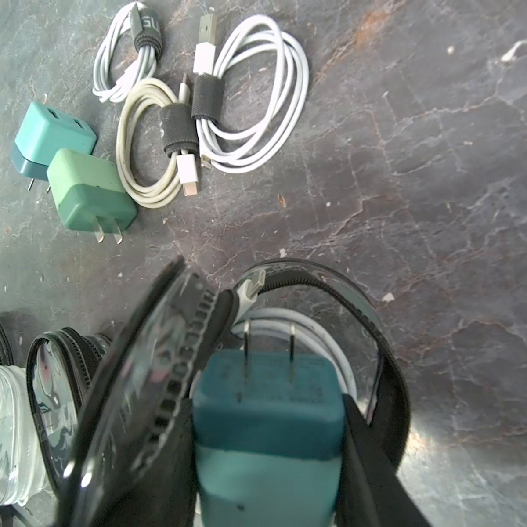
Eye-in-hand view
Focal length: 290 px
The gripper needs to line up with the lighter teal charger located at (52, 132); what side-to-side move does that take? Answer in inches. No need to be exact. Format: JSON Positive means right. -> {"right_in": -6}
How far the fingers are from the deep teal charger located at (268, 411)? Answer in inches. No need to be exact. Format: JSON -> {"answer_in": 1}
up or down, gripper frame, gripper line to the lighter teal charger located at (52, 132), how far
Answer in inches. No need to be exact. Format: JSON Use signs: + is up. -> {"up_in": 3}
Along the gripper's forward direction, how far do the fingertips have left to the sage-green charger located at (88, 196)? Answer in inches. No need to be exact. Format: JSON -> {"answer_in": 4}
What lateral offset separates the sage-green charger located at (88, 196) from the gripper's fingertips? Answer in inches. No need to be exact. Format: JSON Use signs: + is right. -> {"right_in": -4}
